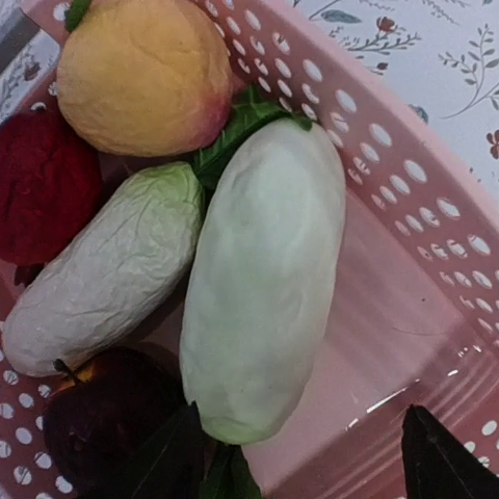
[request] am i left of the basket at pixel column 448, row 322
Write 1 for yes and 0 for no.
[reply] 1
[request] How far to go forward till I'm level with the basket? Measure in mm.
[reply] 70 millimeters.
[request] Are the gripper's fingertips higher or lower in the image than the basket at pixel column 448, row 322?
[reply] Lower.
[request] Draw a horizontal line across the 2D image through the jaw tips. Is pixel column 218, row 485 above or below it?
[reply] Below.
